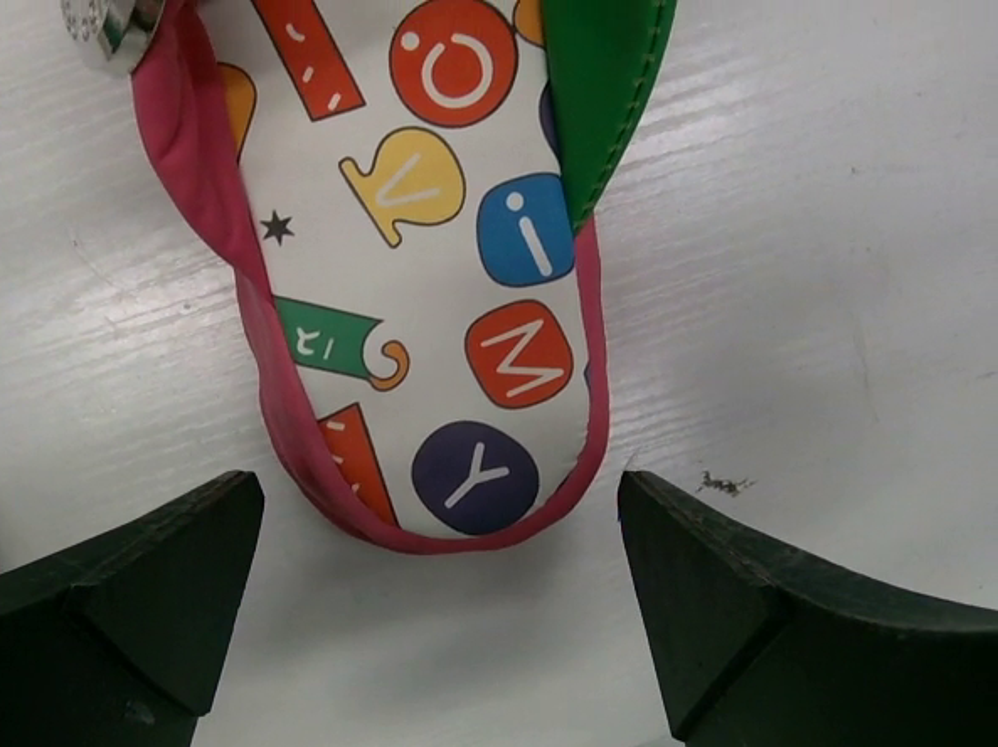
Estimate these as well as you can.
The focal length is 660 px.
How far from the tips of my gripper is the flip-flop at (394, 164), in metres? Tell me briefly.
The distance from the fingertips to the flip-flop at (394, 164) is 0.069 metres.
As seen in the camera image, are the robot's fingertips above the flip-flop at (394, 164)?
No.
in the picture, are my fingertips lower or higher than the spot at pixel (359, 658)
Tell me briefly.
The fingertips are higher in the picture.
